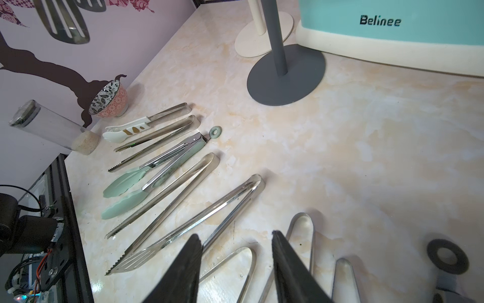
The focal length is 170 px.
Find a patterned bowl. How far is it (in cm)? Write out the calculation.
Location: (113, 109)
Opposite edges: (97, 116), (124, 89)
Span in pixels = √((124 - 97)² + (116 - 89)²) = 38 px
Actual span ≈ 9.9 cm
Depth = focal length × actual span / span in pixels = 170 × 9.9 / 38 = 44.3 cm
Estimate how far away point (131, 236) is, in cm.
29.2
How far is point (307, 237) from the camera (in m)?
0.189
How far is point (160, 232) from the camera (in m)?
0.273
